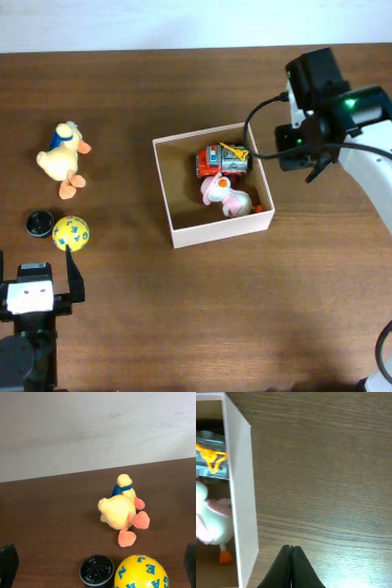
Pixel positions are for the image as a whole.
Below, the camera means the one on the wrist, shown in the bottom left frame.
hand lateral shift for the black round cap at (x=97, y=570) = 0.3in left
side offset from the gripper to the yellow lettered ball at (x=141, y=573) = 1.8in right
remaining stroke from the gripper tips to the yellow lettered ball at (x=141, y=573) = 2.9in
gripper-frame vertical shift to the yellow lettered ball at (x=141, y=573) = 4.2in down
